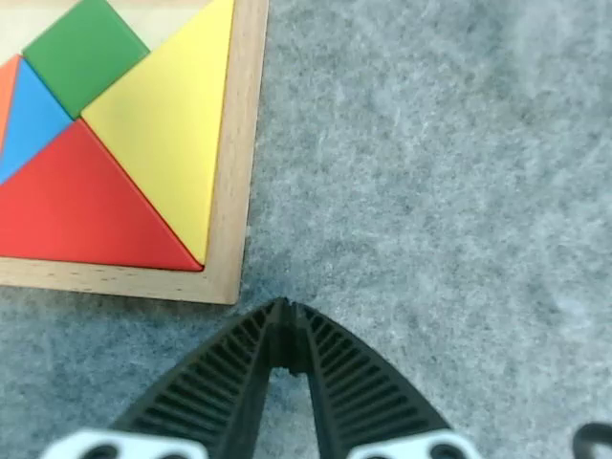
From the camera's viewpoint, the farther of pixel x=139, y=282 and pixel x=344, y=390 is pixel x=139, y=282.
A string stretched from the tray at x=251, y=143 to pixel x=552, y=169 would measure 9.8 cm.
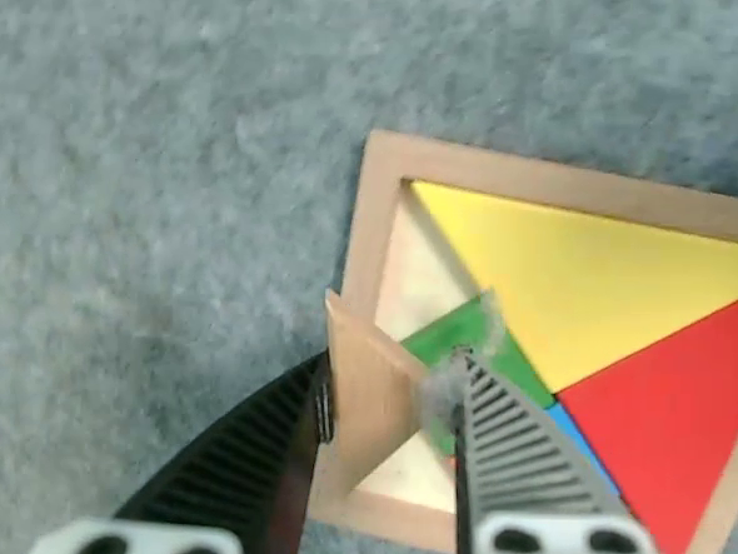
From the camera's viewpoint, the farther of the large red triangle at x=689, y=405 and the pale wooden triangle at x=364, y=374 is the large red triangle.
A string stretched from the square wooden tray at x=520, y=181 to the large yellow triangle at x=583, y=288 would measure 3.1 cm.
